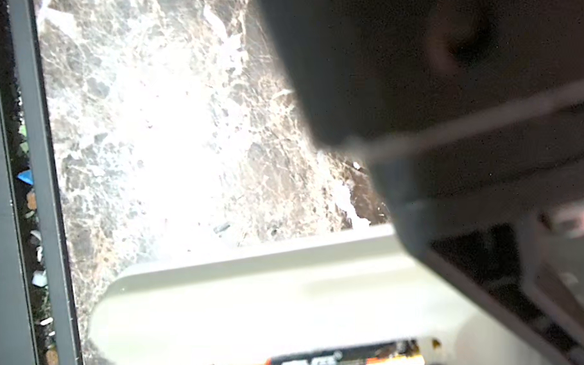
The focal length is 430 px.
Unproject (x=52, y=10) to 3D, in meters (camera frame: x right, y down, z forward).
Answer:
(-0.107, -0.077, 0.237)

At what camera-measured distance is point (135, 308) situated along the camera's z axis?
0.10 metres

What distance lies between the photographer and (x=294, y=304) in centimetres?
9.0

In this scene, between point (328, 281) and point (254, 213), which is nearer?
point (328, 281)

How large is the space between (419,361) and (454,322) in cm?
1.3

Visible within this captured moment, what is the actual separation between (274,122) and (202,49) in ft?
0.16

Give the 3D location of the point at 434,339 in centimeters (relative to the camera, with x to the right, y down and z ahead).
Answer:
(2.9, 3.0, 8.6)

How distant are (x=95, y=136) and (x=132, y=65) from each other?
3.7 centimetres

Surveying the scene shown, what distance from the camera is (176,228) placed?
0.797 feet

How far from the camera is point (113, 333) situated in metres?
0.11

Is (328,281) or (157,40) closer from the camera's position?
(328,281)

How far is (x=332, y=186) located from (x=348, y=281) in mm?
146

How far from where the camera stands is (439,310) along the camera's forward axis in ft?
0.27

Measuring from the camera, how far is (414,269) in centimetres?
8.1

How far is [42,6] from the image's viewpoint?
0.24 meters

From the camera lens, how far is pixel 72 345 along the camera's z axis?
0.26 m

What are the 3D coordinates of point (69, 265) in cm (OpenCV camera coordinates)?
(-10.3, 3.7, 25.3)

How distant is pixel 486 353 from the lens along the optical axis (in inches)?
3.32

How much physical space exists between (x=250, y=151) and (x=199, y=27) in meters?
0.06

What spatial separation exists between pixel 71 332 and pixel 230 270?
189 mm
